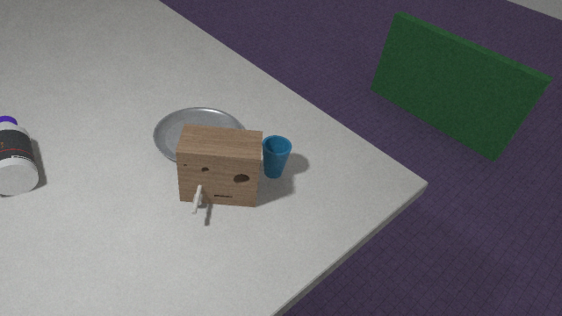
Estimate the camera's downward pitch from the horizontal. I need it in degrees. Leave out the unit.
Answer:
42
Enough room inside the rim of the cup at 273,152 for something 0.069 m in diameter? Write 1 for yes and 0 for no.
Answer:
0
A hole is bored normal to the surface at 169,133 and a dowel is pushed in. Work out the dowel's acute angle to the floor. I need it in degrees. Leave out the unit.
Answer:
88
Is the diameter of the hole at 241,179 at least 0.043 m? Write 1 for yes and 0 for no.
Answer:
0
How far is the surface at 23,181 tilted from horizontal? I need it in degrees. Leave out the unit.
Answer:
90
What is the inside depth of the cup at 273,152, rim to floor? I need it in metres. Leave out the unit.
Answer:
0.057
